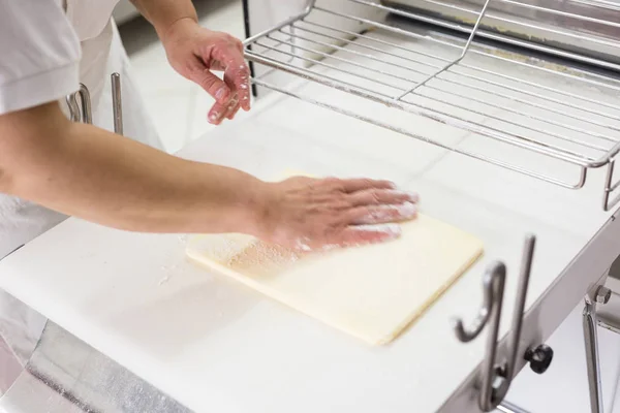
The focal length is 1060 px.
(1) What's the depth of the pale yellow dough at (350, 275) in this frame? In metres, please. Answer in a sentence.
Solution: The pale yellow dough at (350, 275) sits 1.228 metres from the camera.
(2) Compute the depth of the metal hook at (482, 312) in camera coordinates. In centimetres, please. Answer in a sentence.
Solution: Seen from the camera, the metal hook at (482, 312) lies at a depth of 104.4 centimetres.
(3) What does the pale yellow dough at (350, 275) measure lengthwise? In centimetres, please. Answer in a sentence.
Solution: Measured along its longest side, the pale yellow dough at (350, 275) is about 32.0 centimetres.
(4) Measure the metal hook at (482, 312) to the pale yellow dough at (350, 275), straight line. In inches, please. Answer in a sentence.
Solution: The pale yellow dough at (350, 275) lies at a distance from the metal hook at (482, 312) of about 8.7 inches.
